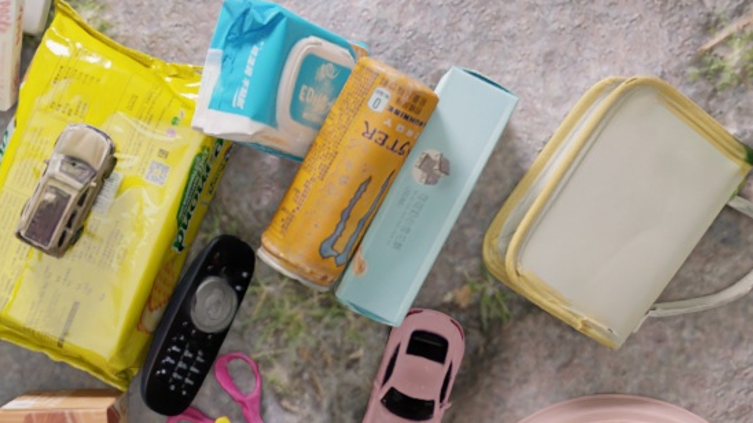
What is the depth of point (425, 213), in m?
0.83
